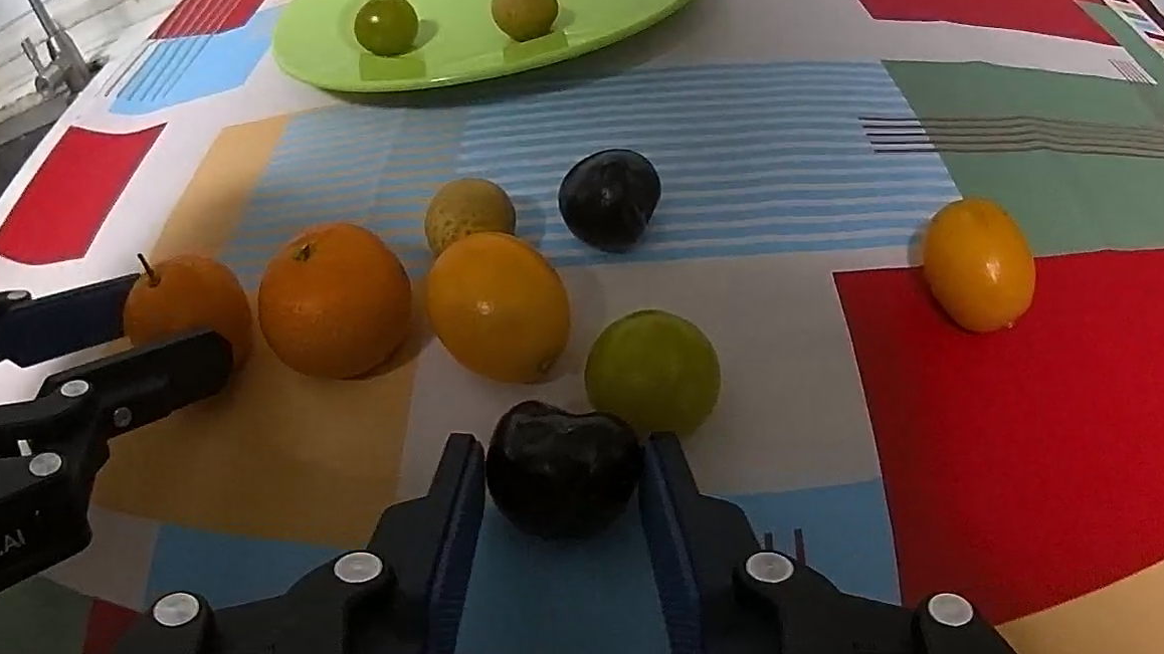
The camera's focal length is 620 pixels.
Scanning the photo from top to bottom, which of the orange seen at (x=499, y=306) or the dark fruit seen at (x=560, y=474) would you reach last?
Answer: The dark fruit
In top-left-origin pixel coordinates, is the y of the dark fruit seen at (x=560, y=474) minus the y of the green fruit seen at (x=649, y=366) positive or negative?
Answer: Positive
